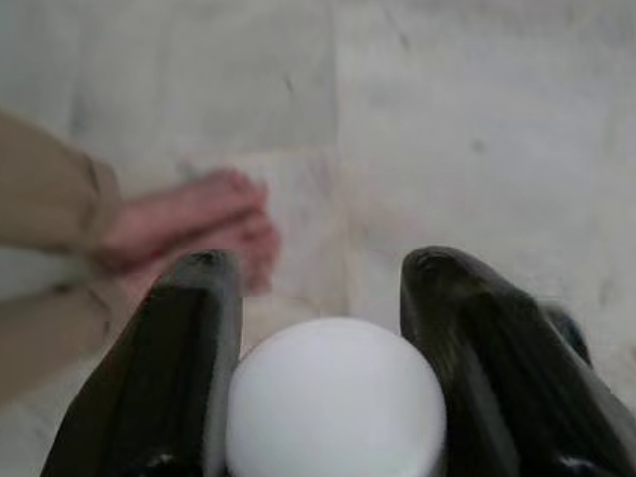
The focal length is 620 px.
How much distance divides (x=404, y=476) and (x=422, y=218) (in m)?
0.615

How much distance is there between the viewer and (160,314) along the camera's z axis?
0.073 meters

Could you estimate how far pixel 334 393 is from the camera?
7.4 centimetres

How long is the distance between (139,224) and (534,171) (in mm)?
426

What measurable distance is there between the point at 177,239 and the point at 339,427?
2.095ft

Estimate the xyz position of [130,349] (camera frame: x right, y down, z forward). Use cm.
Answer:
(-2.1, 1.3, 6.8)

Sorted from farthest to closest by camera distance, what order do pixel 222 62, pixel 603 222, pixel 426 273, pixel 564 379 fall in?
1. pixel 222 62
2. pixel 603 222
3. pixel 426 273
4. pixel 564 379

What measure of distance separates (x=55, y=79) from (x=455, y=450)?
0.880 metres

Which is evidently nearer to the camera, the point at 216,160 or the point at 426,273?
the point at 426,273

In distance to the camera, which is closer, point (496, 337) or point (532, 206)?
point (496, 337)

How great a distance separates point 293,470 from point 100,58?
2.769 feet

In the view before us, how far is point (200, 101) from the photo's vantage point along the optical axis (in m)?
0.761

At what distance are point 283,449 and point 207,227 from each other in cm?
63.4

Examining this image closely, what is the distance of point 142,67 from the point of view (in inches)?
31.15

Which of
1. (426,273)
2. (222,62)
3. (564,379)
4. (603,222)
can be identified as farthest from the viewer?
(222,62)

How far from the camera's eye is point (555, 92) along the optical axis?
25.58 inches

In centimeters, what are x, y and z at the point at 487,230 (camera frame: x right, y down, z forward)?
(17.7, -1.0, 65.6)

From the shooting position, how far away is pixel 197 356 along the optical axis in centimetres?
6.7

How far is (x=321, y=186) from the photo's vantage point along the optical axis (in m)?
0.705

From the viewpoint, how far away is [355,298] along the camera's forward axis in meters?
0.682

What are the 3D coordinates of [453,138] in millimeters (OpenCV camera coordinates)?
(147, -110, 673)

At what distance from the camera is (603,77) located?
0.638 metres

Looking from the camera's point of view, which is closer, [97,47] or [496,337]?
[496,337]
